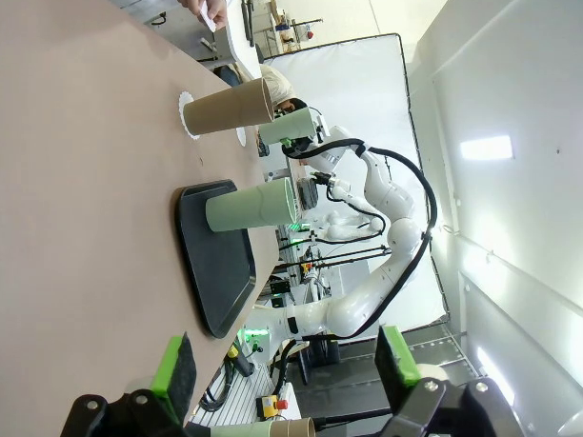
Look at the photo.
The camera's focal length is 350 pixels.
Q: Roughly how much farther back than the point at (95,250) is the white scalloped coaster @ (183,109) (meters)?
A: 0.29
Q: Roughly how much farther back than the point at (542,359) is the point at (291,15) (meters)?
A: 2.56
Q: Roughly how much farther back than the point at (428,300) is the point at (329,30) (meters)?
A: 1.03
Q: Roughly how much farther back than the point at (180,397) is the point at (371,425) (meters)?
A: 3.11
